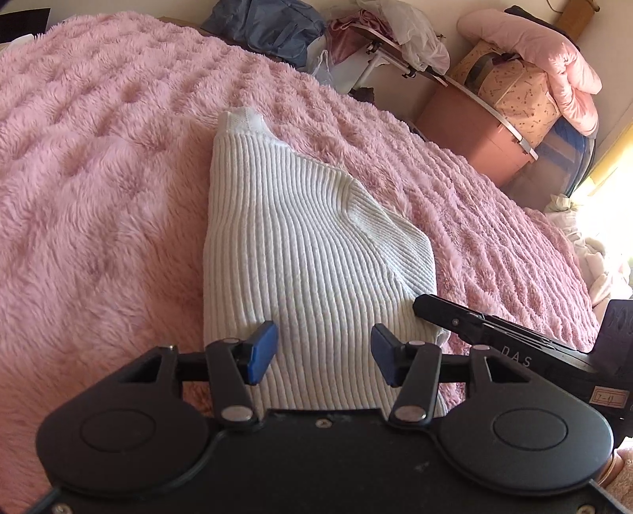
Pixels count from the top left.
**Tell me how far into the scene the spot at (454, 125) sits, measured from the camera.
A: 2400 mm B: 1240 mm C: 331 mm D: 641 mm**
B: 1240 mm

**Tell me how far into the scene the spot at (230, 19) sits, measured from the camera.
A: 3458 mm B: 880 mm C: 1744 mm D: 6854 mm**
B: 880 mm

**Tell me how far into the scene the spot at (145, 347) sits, measured from the camera.
A: 74 mm B: 135 mm**
B: 135 mm

**Tell me how far into the scene the spot at (498, 371) sits, measured from the camera.
A: 304 mm B: 156 mm C: 41 mm D: 80 mm**
D: 80 mm

**Tell me how far into the scene the spot at (552, 335) sits, measured from the camera.
A: 290 mm B: 424 mm**
B: 424 mm

**Tell me how far into the scene the spot at (371, 112) sits, measured from the camera.
A: 735 mm B: 4962 mm C: 2625 mm D: 1389 mm**
A: 735 mm

